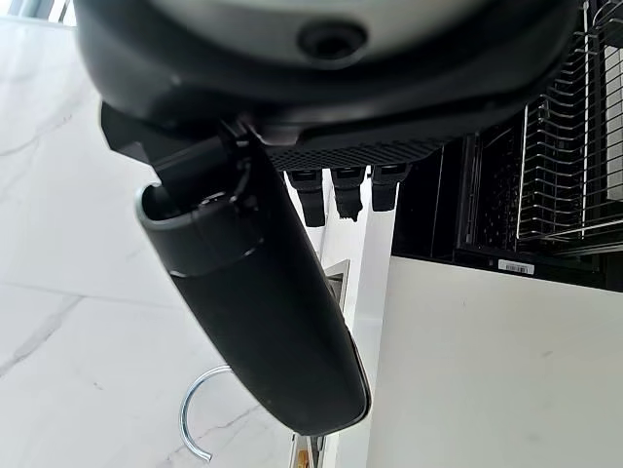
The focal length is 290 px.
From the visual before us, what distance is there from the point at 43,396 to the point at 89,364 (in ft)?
0.443

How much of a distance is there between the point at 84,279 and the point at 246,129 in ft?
3.196

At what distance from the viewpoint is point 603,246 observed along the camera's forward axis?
424mm

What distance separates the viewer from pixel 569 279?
0.429 m

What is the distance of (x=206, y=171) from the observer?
6.3cm

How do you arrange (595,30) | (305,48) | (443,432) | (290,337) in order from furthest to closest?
1. (595,30)
2. (443,432)
3. (290,337)
4. (305,48)

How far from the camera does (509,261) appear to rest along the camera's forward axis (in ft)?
1.427

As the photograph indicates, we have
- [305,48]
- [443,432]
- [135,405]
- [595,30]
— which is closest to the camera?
[305,48]

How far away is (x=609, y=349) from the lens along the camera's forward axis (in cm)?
41.5

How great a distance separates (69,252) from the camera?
2.677ft

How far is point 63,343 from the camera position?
0.778 metres

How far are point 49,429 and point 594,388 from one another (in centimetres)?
115.9

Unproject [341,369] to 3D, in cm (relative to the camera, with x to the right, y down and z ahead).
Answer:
(0.9, 3.8, 8.8)

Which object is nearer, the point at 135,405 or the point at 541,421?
the point at 541,421

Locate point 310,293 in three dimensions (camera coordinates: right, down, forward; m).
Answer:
(-0.001, 0.014, 0.080)

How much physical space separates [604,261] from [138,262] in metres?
1.007

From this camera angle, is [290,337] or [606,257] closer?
[290,337]

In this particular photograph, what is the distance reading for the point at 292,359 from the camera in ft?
0.265

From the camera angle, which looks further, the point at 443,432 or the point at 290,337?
the point at 443,432

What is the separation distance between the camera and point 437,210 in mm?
441

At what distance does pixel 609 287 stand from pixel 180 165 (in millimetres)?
602

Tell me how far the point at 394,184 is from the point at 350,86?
87 millimetres

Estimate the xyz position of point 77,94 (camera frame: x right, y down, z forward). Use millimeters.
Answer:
(-719, -454, 896)
